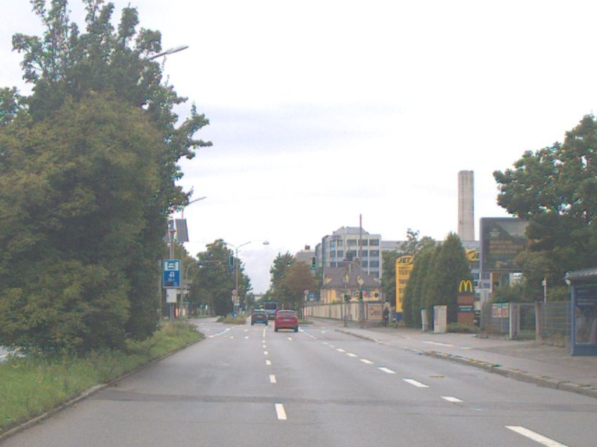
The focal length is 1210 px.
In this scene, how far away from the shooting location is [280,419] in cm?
1729

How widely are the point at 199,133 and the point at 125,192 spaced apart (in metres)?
8.69

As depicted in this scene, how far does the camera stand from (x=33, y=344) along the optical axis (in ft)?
81.2

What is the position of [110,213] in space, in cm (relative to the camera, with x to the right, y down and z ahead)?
(-428, -21, 2729)

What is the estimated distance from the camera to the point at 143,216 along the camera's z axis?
91.6 ft

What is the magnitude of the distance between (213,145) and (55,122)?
6.96 meters

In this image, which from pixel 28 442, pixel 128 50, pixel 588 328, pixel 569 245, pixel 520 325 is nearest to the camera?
pixel 28 442

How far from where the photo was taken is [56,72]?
93.2ft

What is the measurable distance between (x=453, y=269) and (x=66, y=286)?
57.6 metres

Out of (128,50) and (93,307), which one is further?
(128,50)

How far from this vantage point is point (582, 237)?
4620 centimetres

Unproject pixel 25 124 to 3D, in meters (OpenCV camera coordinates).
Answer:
(-6.17, -2.14, 26.98)

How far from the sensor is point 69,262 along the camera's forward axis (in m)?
26.1

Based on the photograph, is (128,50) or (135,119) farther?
(128,50)

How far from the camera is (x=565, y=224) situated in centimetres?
4642

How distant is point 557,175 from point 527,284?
610 inches

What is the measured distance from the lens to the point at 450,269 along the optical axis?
265 feet

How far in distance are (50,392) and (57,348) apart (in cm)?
851

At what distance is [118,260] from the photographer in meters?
28.8

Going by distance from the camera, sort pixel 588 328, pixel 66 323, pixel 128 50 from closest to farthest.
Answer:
pixel 66 323
pixel 128 50
pixel 588 328

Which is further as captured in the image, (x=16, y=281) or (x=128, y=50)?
(x=128, y=50)

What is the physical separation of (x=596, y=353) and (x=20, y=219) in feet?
69.3

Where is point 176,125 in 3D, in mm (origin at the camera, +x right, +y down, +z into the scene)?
(-3464, -2657, 34302)
